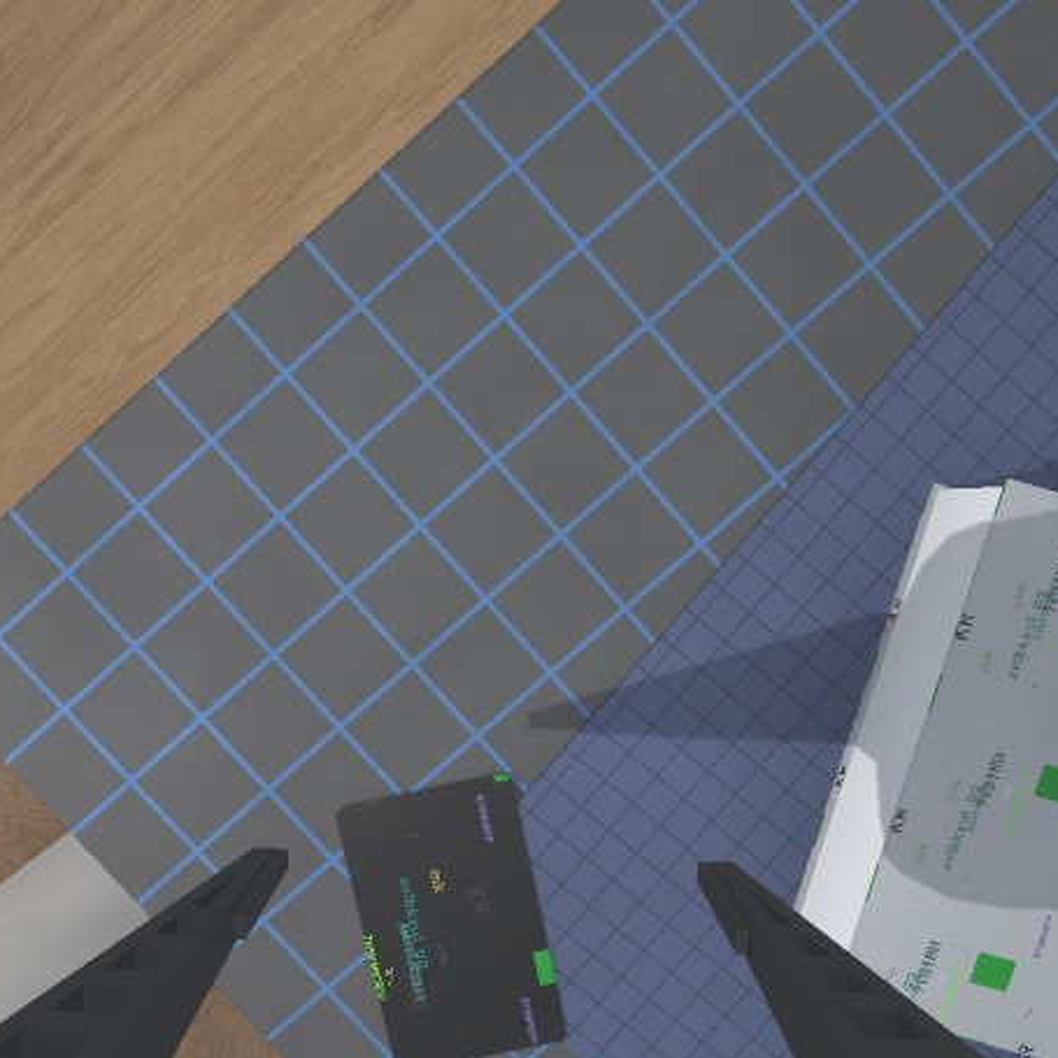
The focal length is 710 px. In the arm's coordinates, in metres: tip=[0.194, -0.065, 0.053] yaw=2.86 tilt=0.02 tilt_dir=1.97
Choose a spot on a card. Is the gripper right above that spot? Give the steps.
Card: at (452, 921)
Spot straight below the gripper: (492, 736)
Error right in the image ≈ -0.011 m
Error up in the image ≈ -0.056 m
Image right, in the arm's axes = (cos(yaw), sin(yaw)) = (cos(2.86), sin(2.86)) = (-0.961, 0.278)
Image up, in the arm's axes = (-sin(yaw), cos(yaw)) = (-0.278, -0.961)
Move = error right × image right + error up × image up = -0.011 × (-0.961, 0.278) + (-0.056) × (-0.278, -0.961) = (0.026, 0.051) m
New position = tip + move = (0.194, -0.065) + (0.026, 0.051) = (0.220, -0.014) m
Length of the move = √(0.026² + 0.051²) = 0.057 m
Lined up (within 0.02 m)? 0.057 ≥ 0.02, so no
